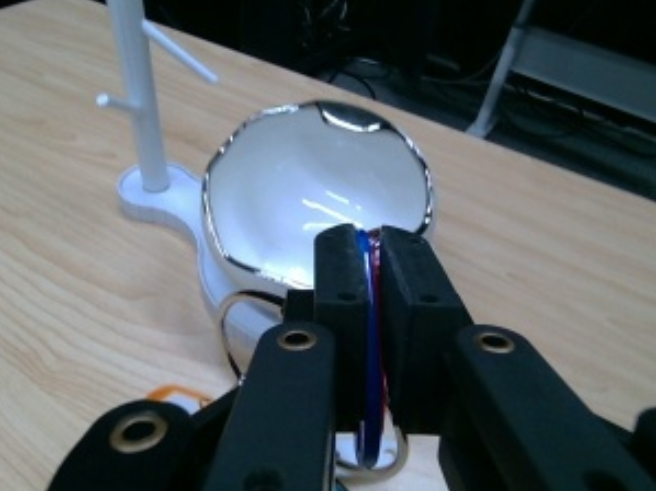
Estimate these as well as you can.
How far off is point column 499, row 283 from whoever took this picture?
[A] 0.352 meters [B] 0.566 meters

A

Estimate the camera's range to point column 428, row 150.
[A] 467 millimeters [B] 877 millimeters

A

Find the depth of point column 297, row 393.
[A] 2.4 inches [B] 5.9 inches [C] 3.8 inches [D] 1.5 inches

A

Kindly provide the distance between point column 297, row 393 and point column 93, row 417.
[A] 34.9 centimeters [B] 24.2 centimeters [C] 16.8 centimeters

B

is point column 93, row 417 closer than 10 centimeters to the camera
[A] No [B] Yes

A

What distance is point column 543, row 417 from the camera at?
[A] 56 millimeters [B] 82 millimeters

A

